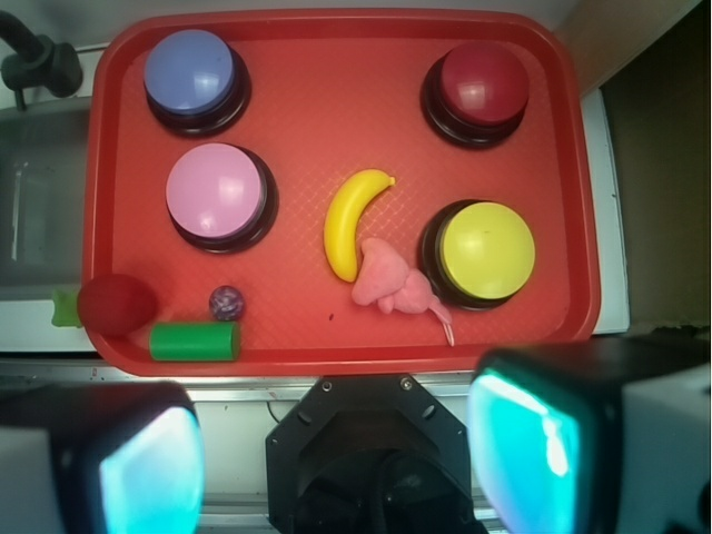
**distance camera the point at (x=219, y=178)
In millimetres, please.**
About 261 mm.

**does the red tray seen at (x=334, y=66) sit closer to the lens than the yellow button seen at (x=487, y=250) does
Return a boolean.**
False

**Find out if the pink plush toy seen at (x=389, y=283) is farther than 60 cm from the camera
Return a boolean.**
False

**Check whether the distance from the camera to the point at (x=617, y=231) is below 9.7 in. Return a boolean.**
False

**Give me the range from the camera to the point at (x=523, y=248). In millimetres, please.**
About 262 mm.

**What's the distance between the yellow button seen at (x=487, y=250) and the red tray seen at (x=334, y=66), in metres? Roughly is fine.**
About 0.20 m.

